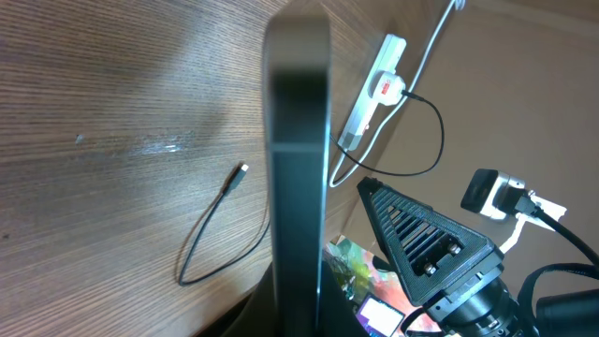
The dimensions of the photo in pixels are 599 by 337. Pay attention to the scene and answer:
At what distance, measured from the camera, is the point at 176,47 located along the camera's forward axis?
20.3 cm

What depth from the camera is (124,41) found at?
0.571 feet

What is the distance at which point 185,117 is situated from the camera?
0.785 feet

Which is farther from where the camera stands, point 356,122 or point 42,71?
point 356,122

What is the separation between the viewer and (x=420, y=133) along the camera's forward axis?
0.862 m

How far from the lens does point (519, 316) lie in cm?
23.9

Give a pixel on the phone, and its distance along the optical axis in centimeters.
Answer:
(298,159), 4.7 centimeters

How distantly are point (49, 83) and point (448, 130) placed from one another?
0.858m

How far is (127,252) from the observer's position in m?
0.260

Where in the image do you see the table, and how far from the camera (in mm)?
(113,140), 199 mm

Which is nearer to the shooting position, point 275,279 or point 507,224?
point 275,279

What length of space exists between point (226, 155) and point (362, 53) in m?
0.275

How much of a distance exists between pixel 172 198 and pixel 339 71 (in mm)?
274

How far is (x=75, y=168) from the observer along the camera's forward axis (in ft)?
0.615

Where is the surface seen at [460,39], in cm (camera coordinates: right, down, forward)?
(41.1, -33.1, 76.8)

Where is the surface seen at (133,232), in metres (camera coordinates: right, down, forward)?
(-0.140, 0.053, 0.254)

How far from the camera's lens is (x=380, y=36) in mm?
474

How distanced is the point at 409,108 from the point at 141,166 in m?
0.788

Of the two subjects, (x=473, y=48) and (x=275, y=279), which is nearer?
(x=275, y=279)
